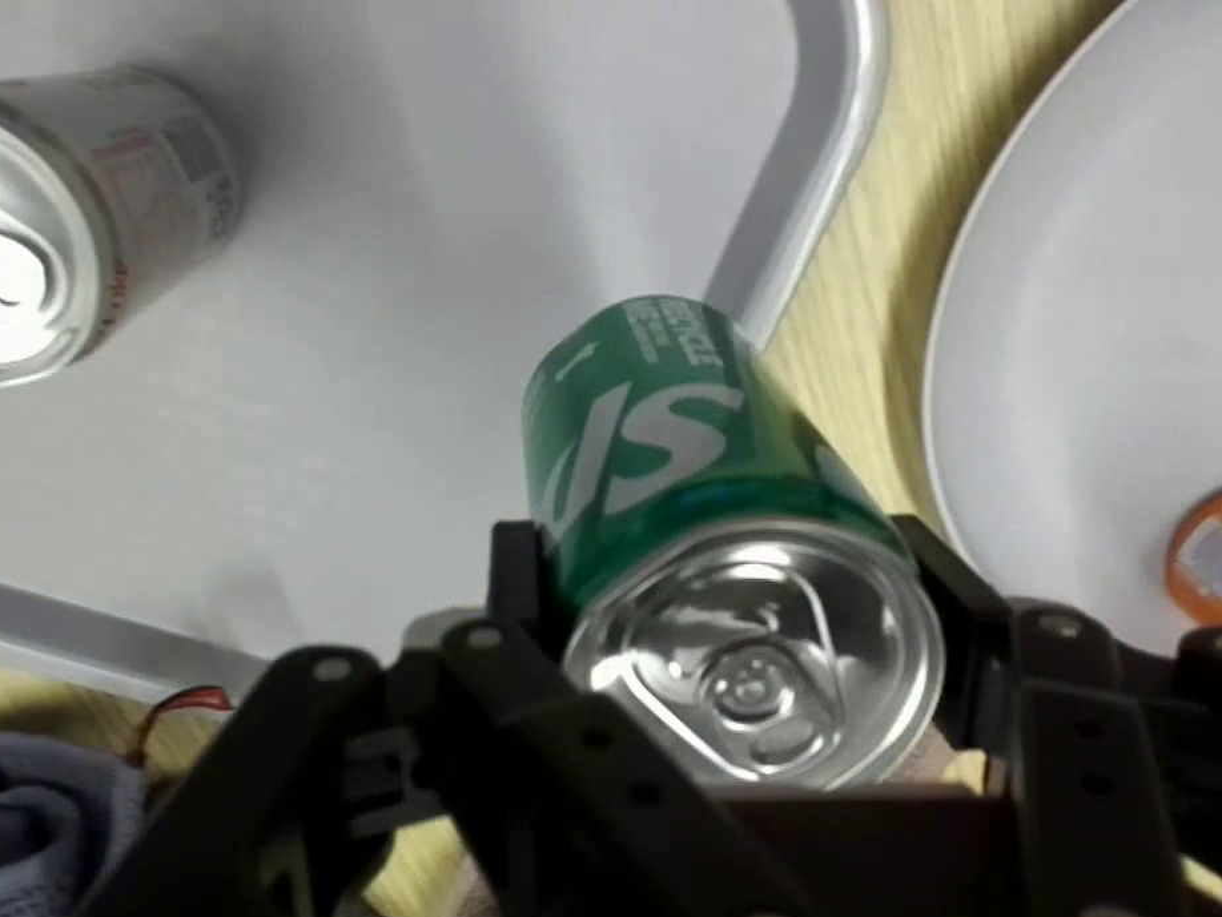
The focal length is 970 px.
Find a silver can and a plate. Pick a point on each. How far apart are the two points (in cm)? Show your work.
Silver can: at (28, 226), depth ≈ 17.9 cm
Plate: at (1118, 281), depth ≈ 29.4 cm
Offset across the image ≈ 27.1 cm
Depth offset = 29.4 − 17.9 = 11.5 cm
Distance = √(offset across the image² + depth offset²) = √(27.1² + 11.5²) = 29.4 cm
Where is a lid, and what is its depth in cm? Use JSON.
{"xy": [760, 666], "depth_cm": 13.8}
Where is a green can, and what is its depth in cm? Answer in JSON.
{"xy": [655, 427], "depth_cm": 15.4}
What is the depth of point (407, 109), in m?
0.269
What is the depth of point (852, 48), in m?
0.252
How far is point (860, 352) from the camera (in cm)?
30.6
